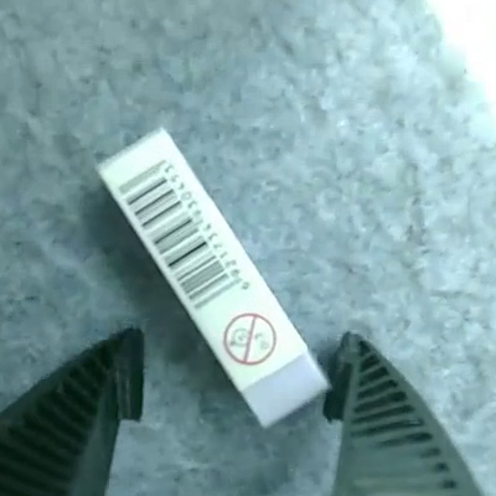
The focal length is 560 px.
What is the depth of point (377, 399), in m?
0.099
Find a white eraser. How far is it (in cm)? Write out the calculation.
Pixel: (206, 272)
Edge pixels: (129, 148), (298, 407)
Size in pixels = √((298 - 129)² + (407 - 148)²) = 309 px
Physical size ≈ 5.9 cm
Depth = focal length · physical size / size in pixels = 560 · 5.9 / 309 = 10.7 cm
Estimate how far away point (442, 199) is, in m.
0.126
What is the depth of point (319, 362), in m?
0.123
